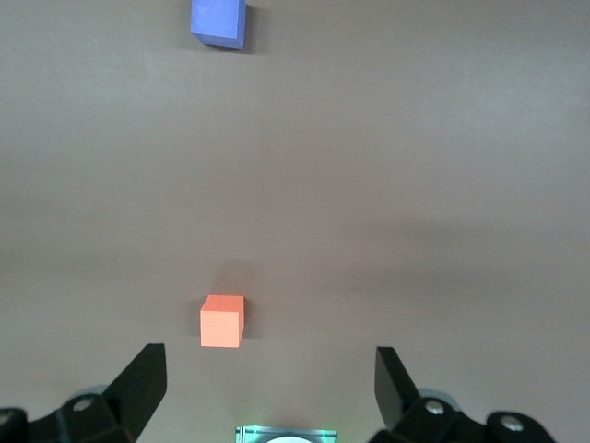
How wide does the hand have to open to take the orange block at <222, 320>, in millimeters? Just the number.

68

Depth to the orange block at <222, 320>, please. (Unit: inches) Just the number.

22.2

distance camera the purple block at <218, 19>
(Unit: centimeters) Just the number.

45.8

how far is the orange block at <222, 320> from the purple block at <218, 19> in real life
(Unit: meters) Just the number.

0.431

